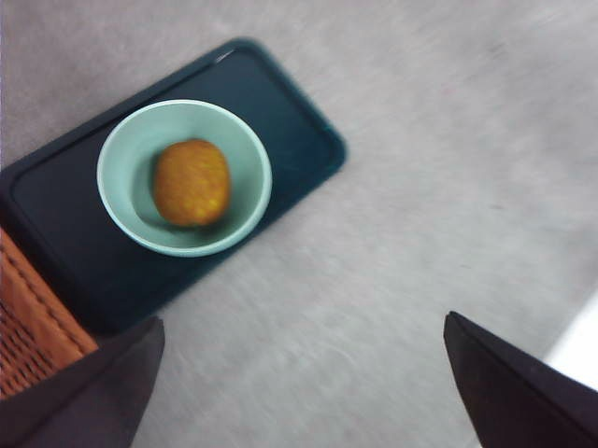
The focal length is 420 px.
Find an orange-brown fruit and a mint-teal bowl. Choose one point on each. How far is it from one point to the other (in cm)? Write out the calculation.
Orange-brown fruit: at (192, 182), depth ~ 32.5 cm
Mint-teal bowl: at (248, 154), depth ~ 34.4 cm
Gap in the image plane ~ 4.7 cm
Depth gap = 34.4 - 32.5 = 1.9 cm
Distance = sqrt(gap in the image plane**2 + depth gap**2) = sqrt(4.7**2 + 1.9**2) = 5.1 cm
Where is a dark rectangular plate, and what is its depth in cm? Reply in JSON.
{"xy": [291, 131], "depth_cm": 40.7}
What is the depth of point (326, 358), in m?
0.353
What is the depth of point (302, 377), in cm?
34.6
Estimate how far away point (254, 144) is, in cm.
33.7
